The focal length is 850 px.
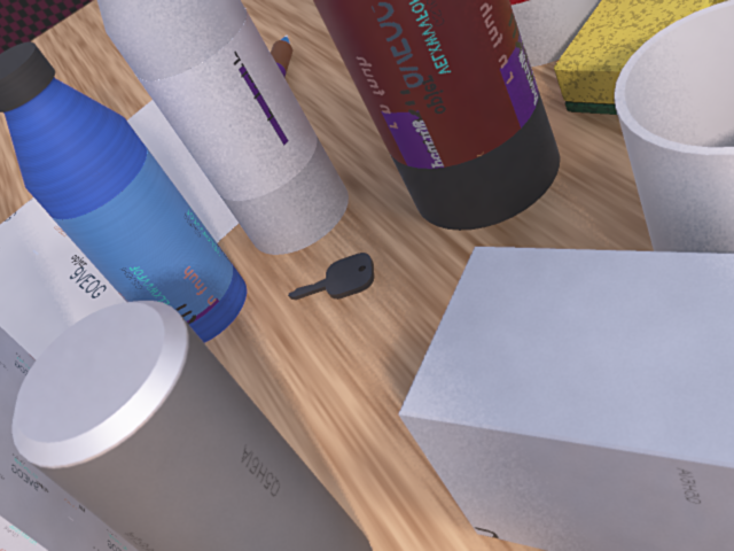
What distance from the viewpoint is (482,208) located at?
1.294 feet

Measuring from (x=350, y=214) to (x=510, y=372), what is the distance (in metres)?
0.226

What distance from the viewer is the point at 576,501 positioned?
0.244 m

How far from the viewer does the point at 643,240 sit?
35.7cm

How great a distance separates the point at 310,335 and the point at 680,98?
0.636 feet

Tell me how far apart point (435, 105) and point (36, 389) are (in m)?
0.202

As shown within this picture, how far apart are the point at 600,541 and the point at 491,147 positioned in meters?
0.179

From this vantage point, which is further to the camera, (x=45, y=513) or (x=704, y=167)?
(x=45, y=513)

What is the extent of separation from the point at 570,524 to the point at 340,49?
21.3 centimetres

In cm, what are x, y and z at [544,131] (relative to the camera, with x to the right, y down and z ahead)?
(8.2, -6.6, 39.2)

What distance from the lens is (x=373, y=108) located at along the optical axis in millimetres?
376

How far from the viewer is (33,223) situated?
1.955 ft

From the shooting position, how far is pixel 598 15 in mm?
433

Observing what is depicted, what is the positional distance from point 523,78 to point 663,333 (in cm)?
17.5

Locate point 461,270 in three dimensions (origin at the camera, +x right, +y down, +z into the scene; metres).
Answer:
(0.043, -0.002, 0.389)

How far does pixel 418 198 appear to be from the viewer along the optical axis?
1.345 ft

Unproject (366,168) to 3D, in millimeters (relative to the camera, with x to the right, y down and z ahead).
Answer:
(0, -60, 477)

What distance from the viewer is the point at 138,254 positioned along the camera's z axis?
38.8 centimetres

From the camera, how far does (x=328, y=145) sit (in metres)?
0.509
